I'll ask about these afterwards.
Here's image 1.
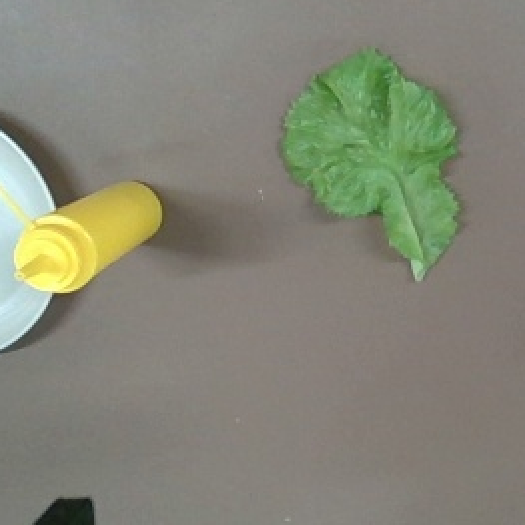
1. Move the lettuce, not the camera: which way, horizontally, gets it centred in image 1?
left
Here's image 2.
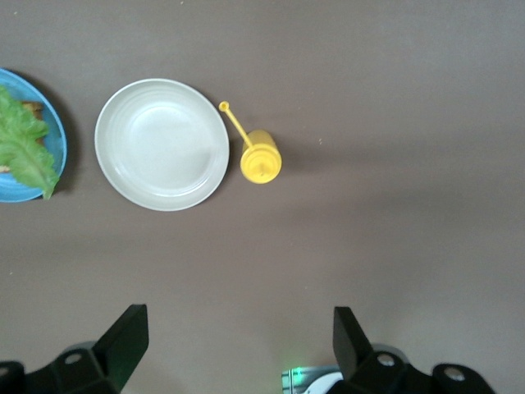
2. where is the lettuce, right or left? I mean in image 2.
left
